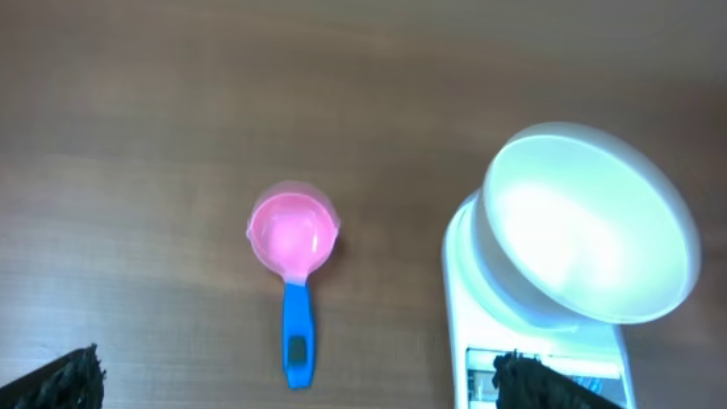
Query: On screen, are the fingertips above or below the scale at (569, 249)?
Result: In the image, the fingertips are below the scale at (569, 249).
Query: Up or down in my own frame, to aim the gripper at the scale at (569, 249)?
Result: It's down in the gripper's frame.
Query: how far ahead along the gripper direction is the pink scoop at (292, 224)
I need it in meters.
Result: I'd say 0.287 meters.
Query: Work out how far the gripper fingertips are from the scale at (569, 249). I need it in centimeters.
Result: Estimated at 37.3 centimeters.
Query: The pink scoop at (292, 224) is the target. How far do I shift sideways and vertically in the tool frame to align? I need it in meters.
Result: Move 0.016 meters left and 0.103 meters down.
